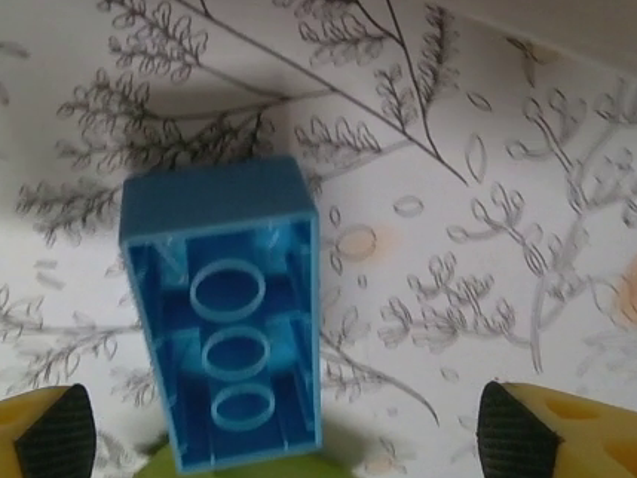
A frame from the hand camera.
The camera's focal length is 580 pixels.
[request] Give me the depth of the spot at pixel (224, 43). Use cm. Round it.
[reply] 10 centimeters
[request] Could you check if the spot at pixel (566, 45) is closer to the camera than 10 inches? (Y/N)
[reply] Y
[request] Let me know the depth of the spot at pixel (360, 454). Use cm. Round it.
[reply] 18 centimeters
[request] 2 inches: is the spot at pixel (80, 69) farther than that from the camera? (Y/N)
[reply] Y
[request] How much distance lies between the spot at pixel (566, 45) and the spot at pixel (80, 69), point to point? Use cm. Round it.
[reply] 9 centimeters
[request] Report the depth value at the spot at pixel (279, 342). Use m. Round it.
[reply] 0.12 meters
